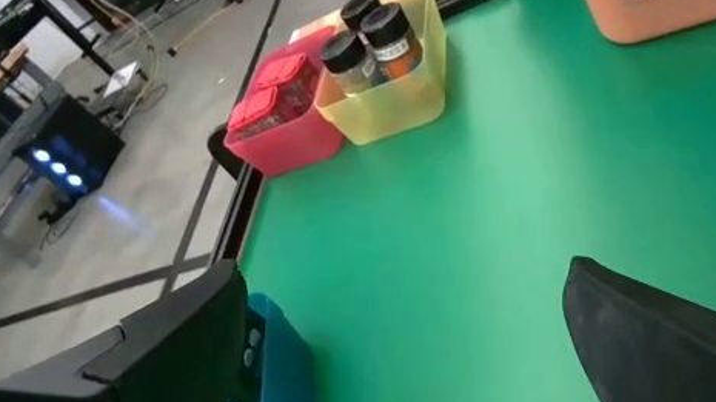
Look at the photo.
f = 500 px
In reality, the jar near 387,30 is 4 cm wide.
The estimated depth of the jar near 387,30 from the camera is 47 cm.
